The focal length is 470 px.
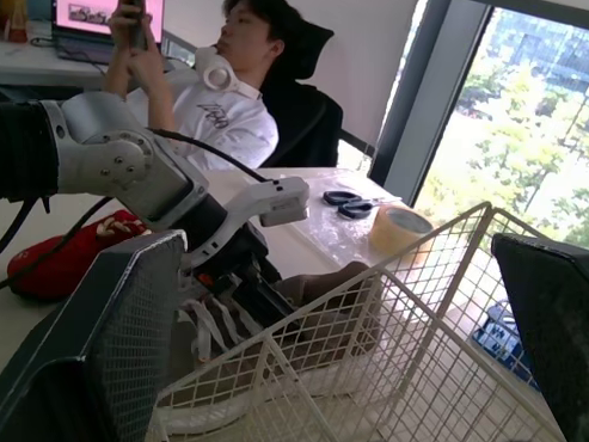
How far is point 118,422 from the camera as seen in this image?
67 mm

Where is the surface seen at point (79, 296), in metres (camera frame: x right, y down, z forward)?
(-0.032, 0.011, 0.069)

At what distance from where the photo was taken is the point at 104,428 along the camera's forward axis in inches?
2.53

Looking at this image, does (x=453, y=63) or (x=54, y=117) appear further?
(x=453, y=63)

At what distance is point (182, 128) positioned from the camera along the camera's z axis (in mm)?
1002

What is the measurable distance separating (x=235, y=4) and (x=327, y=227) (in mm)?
608

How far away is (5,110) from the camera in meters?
0.29

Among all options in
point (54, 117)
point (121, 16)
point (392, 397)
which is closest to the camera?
point (54, 117)

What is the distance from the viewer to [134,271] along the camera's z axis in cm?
7.5

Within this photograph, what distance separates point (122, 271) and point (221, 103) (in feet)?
3.27

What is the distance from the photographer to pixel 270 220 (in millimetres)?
389

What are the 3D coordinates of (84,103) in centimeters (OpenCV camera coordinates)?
(-13.8, -7.7, 31.1)

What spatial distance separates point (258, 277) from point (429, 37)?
88.3 cm

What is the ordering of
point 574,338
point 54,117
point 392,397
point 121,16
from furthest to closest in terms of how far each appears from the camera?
point 121,16 > point 392,397 > point 54,117 > point 574,338

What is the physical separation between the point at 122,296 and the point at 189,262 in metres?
0.30

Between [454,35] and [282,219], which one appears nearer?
[282,219]

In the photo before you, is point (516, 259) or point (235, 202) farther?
point (235, 202)

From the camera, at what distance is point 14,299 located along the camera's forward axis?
1.416ft

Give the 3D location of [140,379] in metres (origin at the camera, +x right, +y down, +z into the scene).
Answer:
(-0.025, 0.026, 0.075)

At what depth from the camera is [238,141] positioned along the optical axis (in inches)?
39.10

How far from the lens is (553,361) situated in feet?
0.25

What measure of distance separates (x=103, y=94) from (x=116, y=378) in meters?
0.30

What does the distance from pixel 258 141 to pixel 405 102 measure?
37.0 centimetres
